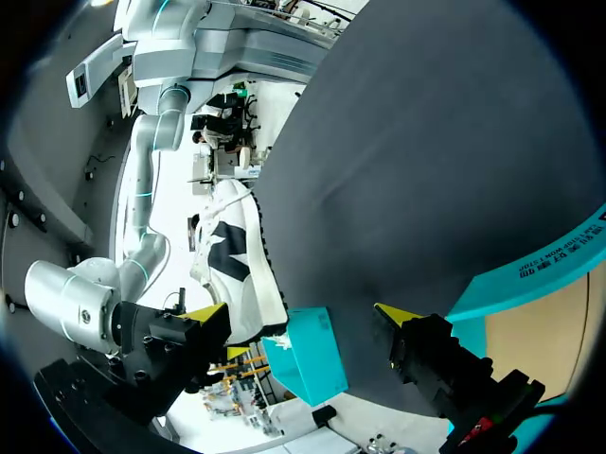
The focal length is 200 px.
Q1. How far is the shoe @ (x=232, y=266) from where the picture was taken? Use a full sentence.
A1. The shoe @ (x=232, y=266) appears at a camera distance of 25.4 cm.

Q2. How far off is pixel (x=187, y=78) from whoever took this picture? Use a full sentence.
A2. The distance between the lens and pixel (x=187, y=78) is 49.0 cm.

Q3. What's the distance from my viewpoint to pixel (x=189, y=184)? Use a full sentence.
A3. The camera sees pixel (x=189, y=184) at a depth of 330.5 cm.

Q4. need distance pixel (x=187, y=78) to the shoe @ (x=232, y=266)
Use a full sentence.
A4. A string stretched from pixel (x=187, y=78) to the shoe @ (x=232, y=266) would measure 74.8 cm.

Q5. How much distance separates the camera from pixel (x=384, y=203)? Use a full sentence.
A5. Pixel (x=384, y=203) lies at roughly 36.0 cm from the camera.

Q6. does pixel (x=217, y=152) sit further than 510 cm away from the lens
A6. No.

